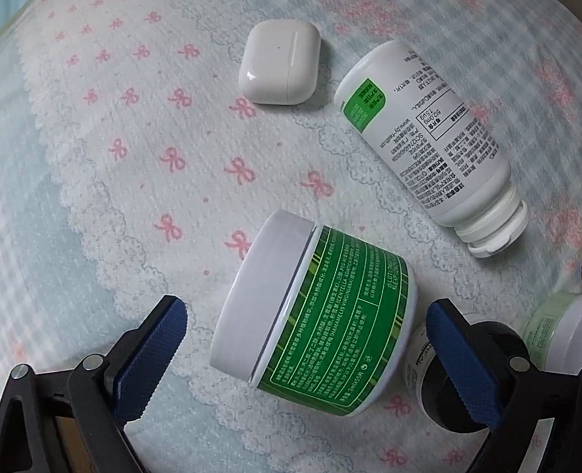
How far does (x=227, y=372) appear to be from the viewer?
91 mm

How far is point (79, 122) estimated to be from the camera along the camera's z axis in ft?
0.52

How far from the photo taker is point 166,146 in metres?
0.15

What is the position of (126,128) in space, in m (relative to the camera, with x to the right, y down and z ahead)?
(-0.102, -0.064, 0.156)

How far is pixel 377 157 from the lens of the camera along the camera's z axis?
148 mm

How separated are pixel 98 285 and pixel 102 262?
0.52 inches

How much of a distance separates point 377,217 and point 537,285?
0.11 m

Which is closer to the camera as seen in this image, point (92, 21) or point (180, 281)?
point (180, 281)

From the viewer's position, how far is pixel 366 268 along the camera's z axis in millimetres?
92

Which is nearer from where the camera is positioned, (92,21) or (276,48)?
(276,48)

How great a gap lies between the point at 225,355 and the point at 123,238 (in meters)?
0.10

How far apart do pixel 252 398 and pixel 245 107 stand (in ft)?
0.51

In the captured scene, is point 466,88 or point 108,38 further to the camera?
point 108,38

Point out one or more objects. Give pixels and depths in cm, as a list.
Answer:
- white bottle [430, 146]: 10.8 cm
- green-labelled jar [322, 318]: 8.2 cm

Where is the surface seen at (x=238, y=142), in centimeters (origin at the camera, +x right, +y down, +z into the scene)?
(-2.8, -4.9, 15.2)

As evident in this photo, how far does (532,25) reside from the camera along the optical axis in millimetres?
145

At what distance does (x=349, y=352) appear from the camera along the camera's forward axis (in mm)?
81

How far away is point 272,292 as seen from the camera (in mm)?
84
